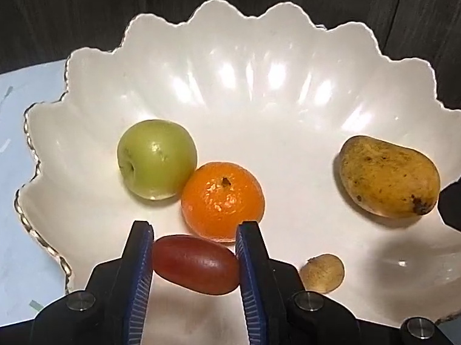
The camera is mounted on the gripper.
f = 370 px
Starting above the smooth green apple, does the gripper need to move right in the image to reach the speckled yellow mango? Answer: yes
If a cover slid in from the right edge of the image, would the speckled yellow mango be hidden after or before the dimpled orange mandarin at pixel 223,198? Answer: before
